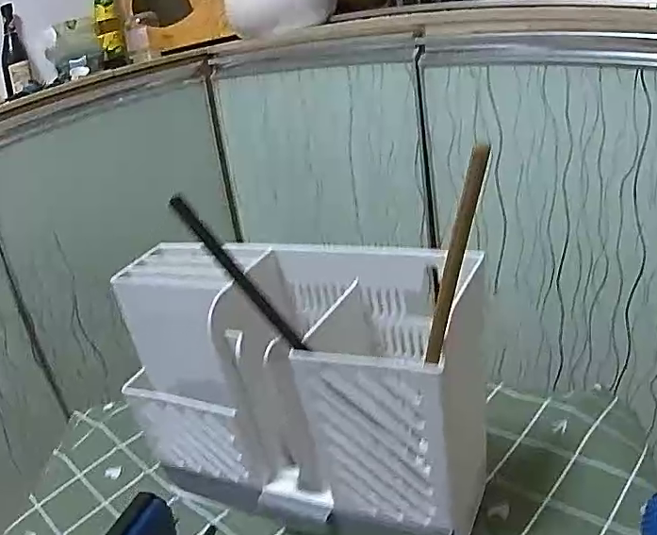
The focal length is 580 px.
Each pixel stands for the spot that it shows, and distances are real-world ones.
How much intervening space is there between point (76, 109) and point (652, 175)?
2.664 ft

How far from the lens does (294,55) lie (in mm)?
846

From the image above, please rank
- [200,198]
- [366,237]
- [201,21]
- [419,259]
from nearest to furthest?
1. [419,259]
2. [366,237]
3. [200,198]
4. [201,21]

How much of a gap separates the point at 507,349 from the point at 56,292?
2.302 feet

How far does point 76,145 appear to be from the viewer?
853 millimetres

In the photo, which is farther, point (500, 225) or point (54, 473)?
point (500, 225)

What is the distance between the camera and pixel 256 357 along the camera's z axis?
0.328 meters

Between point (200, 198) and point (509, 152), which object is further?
point (200, 198)

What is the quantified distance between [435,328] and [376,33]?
591 millimetres

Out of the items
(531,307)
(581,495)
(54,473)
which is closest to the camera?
(581,495)

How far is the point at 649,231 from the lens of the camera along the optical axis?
57.3 cm

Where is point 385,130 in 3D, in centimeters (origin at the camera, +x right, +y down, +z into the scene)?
(7.4, -18.9, 78.5)

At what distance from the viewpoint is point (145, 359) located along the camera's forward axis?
0.401 metres

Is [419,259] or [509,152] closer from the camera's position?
[419,259]

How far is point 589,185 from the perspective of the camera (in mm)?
609

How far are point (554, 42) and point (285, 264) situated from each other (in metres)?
0.418

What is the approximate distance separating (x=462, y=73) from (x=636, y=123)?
0.221 m

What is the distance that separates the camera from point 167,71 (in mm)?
947

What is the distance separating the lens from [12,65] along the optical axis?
3.867ft

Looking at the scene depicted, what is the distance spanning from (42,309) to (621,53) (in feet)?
2.866

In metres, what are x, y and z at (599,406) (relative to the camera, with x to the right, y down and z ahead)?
(0.234, 0.117, 0.453)

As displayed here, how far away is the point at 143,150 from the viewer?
94.4 cm

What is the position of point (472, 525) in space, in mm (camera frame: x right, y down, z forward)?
(94, 171, 351)
